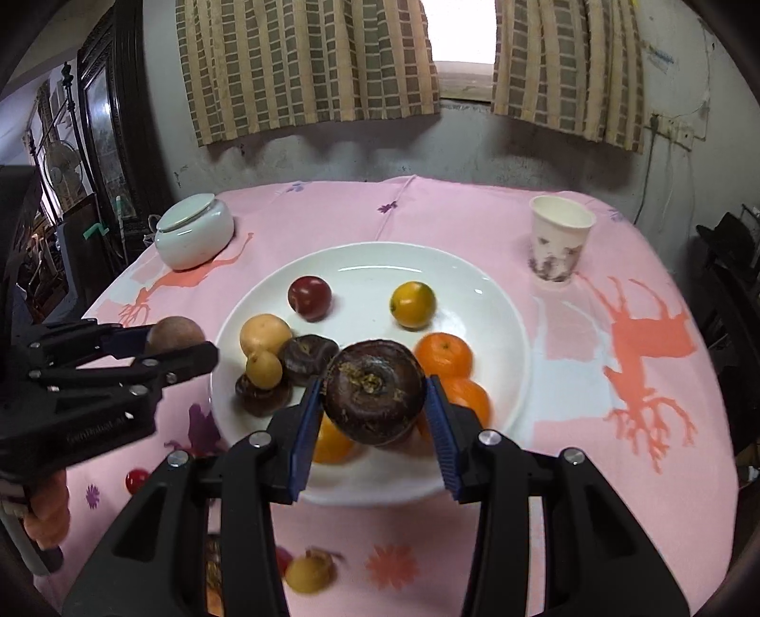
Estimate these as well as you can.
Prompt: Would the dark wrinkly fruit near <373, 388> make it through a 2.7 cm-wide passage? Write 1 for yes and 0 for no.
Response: 0

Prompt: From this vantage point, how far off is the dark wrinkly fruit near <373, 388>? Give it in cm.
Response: Approximately 10.5 cm

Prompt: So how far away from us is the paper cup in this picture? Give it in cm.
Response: Approximately 21.9 cm

